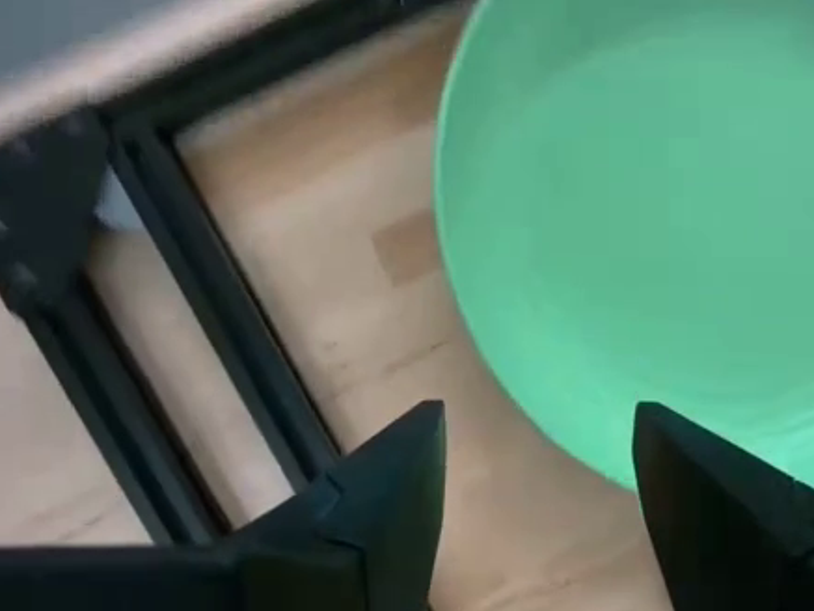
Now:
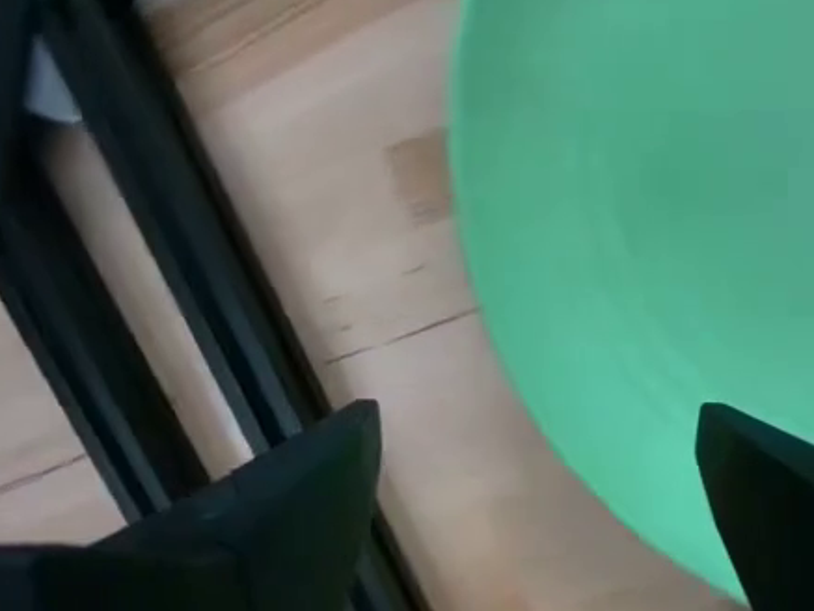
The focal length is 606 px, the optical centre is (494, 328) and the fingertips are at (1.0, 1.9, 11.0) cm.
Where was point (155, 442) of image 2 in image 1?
[185, 479]
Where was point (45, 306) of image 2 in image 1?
[95, 374]
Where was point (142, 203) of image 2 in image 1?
[194, 286]
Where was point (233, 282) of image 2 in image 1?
[262, 337]
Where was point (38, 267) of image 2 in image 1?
[90, 343]
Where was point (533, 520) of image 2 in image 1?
[500, 501]
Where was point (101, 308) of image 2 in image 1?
[134, 377]
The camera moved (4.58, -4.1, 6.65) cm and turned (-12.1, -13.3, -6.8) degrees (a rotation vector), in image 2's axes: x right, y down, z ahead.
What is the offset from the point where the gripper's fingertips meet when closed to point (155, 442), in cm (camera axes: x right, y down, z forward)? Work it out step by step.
Same point in image 1: (185, 479)
Lens distortion: small
With the camera's turn undone = (185, 479) rotated by (12.1, 13.3, 6.8) degrees = (344, 315)
Parallax in x = 344 − 155 = 189 px
Pixels from centre = 344 − 494 = -150 px
Depth = (focal length × move right − pixels from centre × move ahead) ÷ parallax = (606 × 4.58 − (-150) × 6.65) ÷ 189 = (2775.48 − (-997.5)) ÷ 189 = 3772.98 ÷ 189 = 20.0 cm
Right of the camera = (x − centre x) × depth ÷ focal length = (155 − 494) × 20.0 ÷ 606 = -11.2 cm
Down from the camera = (y − centre y) × depth ÷ focal length = (442 − 328) × 20.0 ÷ 606 = 3.8 cm
Offset = (right, down, depth) − fingertips = (-11.2, 3.8, 20.0) − (1.0, 1.9, 11.0) = (-12.2, 1.9, 9.0) cm
Would the fingertips close on that exact spot? no
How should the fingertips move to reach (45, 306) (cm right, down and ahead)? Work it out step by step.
Same point in image 1: (95, 374)
Lens distortion: small
With the camera's turn undone = (95, 374) rotated by (12.1, 13.3, 6.8) degrees = (274, 212)
Parallax in x = 274 − 45 = 229 px
Pixels from centre = 274 − 494 = -220 px
Depth = (focal length × move right − pixels from centre × move ahead) ÷ parallax = (606 × 4.58 − (-220) × 6.65) ÷ 229 = (2775.48 − (-1463)) ÷ 229 = 4238.48 ÷ 229 = 18.5 cm
Right of the camera ≈ -13.9 cm
Down from the camera ≈ -0.7 cm
Offset = (right, down, depth) − fingertips = (-13.9, -0.7, 18.5) − (1.0, 1.9, 11.0) = (-14.9, -2.6, 7.5) cm
Would the fingertips close on that exact spot? no
